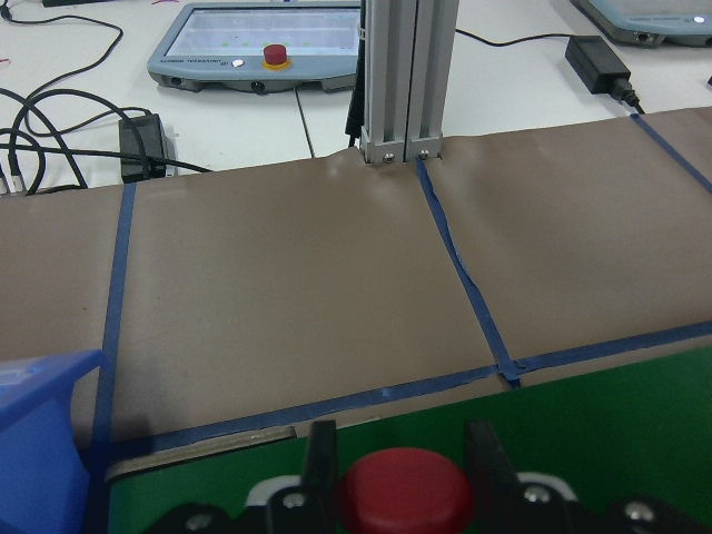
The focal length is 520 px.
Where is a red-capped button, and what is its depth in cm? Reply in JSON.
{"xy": [404, 490], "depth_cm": 13.4}
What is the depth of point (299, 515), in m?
0.11
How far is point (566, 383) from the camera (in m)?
0.24
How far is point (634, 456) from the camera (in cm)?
21.8
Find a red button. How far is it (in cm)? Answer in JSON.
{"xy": [275, 52], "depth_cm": 62.2}
